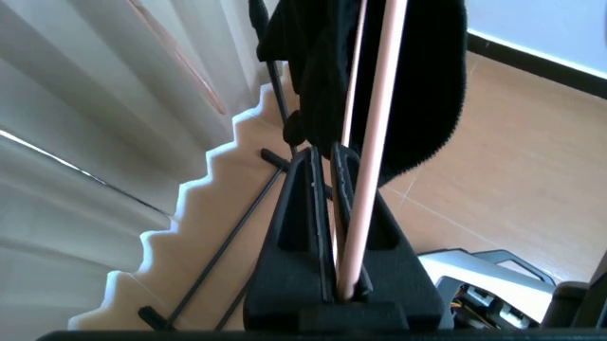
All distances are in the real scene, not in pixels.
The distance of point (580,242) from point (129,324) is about 166.0 cm.
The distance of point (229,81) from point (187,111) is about 24.8 cm.
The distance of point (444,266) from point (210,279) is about 82.1 cm.
